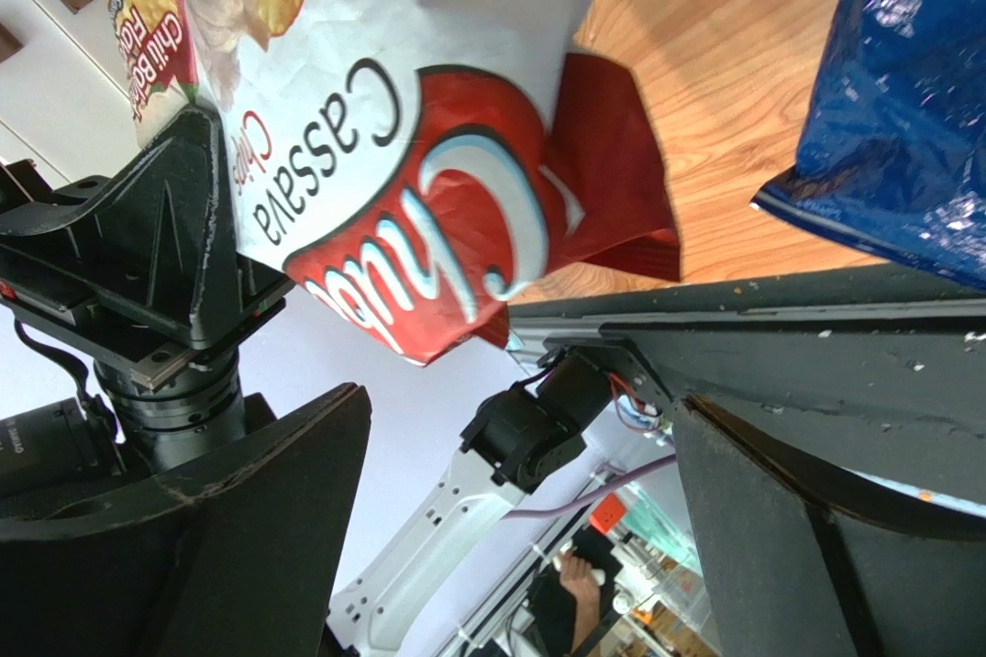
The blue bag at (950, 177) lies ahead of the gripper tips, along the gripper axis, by 1.6 in.
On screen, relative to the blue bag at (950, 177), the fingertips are lower.
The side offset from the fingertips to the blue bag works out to 4.3 in right.
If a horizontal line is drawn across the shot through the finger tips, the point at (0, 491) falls below it.
